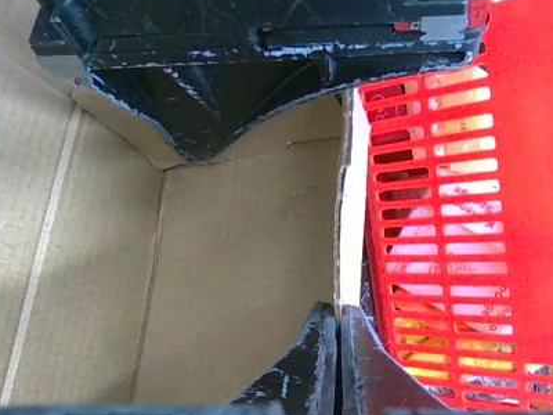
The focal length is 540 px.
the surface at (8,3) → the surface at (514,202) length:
305 mm.
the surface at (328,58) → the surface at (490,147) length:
260 mm.
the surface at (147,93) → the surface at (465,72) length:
261 mm.
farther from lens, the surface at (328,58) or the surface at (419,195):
The surface at (419,195).
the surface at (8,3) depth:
183 mm.
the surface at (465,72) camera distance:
361 mm.
